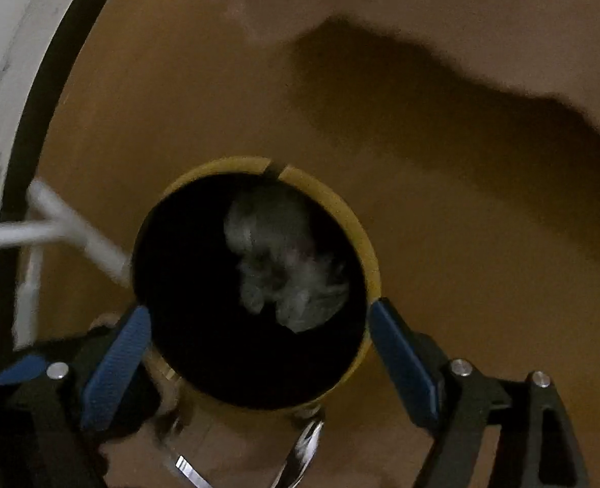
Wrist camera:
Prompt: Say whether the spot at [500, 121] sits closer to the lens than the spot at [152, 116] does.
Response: yes

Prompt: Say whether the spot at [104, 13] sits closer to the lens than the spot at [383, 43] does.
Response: no

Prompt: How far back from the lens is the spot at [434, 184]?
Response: approx. 38.6 cm

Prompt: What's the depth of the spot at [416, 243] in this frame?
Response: approx. 40.2 cm

